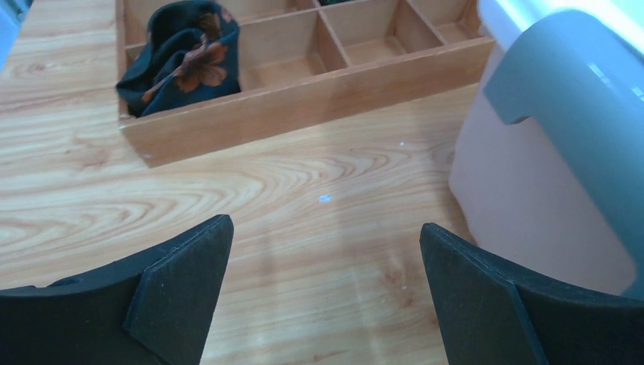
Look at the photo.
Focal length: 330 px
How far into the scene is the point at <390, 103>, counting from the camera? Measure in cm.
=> 29.5
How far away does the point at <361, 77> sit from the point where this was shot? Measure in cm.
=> 25.6
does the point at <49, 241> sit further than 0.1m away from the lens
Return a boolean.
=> true
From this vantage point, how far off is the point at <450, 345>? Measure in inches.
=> 4.5
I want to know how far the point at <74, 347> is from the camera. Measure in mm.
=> 60
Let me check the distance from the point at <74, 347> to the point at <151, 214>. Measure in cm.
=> 19.8
